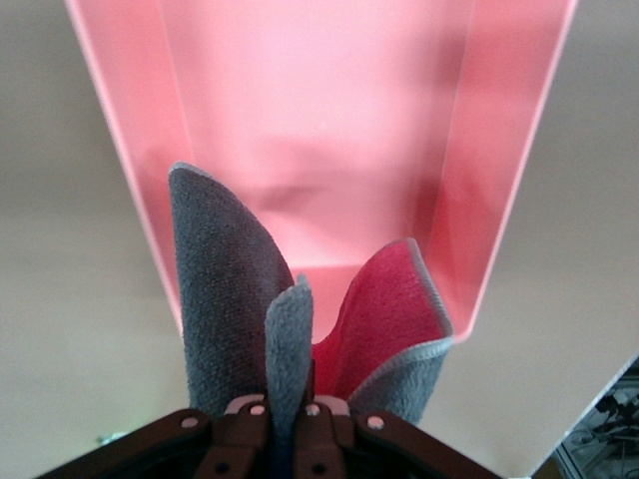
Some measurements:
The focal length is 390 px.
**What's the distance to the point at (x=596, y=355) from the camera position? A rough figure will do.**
55 centimeters

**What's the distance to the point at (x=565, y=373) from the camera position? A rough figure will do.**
57 centimeters

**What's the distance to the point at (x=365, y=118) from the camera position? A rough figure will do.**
32 centimeters

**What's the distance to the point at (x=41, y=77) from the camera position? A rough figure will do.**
29 centimeters

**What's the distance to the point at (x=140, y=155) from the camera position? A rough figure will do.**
24 centimeters

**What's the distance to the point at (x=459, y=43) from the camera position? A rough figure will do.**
29 centimeters

